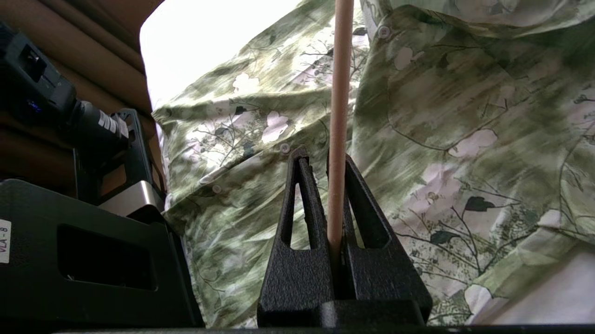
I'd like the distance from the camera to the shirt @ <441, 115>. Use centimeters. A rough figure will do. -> Roughly 32 cm.
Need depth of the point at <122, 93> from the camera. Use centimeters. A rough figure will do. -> 135 cm or so.
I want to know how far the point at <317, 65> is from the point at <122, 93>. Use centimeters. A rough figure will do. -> About 126 cm apart.
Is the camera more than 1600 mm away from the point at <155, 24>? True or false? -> false
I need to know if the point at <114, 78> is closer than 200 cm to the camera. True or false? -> true
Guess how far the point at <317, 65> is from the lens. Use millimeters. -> It's roughly 419 mm from the lens.
